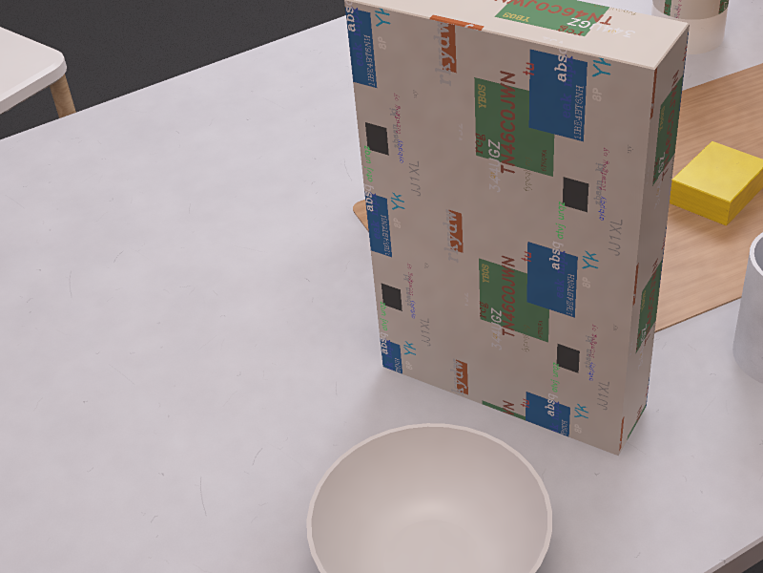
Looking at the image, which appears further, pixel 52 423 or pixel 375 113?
pixel 52 423

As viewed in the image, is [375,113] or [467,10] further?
[375,113]

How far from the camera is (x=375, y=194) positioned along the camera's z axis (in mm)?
777

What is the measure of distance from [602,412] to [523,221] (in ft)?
0.52

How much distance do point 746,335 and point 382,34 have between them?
0.36m

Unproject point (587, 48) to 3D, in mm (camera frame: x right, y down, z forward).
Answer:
(111, -128, 624)

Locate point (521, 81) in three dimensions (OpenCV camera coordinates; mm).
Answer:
(79, -115, 655)

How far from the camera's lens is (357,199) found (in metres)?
1.05

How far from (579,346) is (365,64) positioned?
9.04 inches

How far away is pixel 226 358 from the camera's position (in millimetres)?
913

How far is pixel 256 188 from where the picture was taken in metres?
1.08

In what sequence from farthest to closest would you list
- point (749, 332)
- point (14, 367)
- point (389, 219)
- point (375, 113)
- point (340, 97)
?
point (340, 97) > point (14, 367) > point (749, 332) > point (389, 219) > point (375, 113)

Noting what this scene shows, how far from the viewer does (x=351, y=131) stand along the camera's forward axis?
1136 millimetres

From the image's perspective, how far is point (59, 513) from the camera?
31.90 inches

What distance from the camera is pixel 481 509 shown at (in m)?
0.77

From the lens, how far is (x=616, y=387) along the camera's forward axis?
0.77m

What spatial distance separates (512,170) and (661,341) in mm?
260
